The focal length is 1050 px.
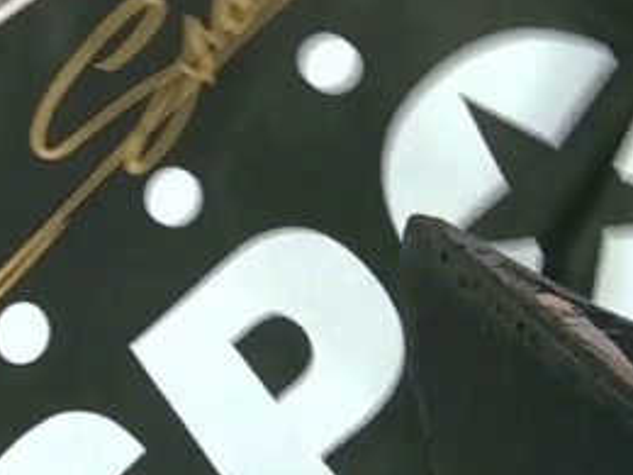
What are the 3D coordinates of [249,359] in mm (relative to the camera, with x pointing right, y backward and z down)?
(-22, -335, 37)

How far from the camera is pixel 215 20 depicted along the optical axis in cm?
35.4

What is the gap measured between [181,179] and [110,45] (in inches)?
2.30

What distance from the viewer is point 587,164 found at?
1.085 feet

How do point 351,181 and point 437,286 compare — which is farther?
point 351,181

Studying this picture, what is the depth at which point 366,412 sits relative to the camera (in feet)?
1.074

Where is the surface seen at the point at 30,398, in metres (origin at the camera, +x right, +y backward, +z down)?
(-0.096, -0.351, 0.054)

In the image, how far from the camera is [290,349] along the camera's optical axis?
33.3 cm

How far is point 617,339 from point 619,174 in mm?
232

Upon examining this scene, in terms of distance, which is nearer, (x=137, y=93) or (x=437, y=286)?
(x=437, y=286)

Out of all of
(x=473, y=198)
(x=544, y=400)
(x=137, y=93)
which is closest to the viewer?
(x=544, y=400)

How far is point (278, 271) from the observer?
336 millimetres

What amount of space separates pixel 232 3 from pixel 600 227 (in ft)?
0.439

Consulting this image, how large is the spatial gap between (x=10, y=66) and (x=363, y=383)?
170mm

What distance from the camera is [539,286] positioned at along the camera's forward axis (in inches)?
4.79

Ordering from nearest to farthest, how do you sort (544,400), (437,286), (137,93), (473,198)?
(544,400) → (437,286) → (473,198) → (137,93)

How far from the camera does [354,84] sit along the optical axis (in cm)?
33.9

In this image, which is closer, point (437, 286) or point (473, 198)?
point (437, 286)

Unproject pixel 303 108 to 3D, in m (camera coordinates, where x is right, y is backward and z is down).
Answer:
(-0.005, -0.341, -0.042)

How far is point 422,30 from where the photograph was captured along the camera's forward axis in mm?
337

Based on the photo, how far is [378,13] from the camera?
340 mm

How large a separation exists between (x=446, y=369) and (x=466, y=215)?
7.74 inches

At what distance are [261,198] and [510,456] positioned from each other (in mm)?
228
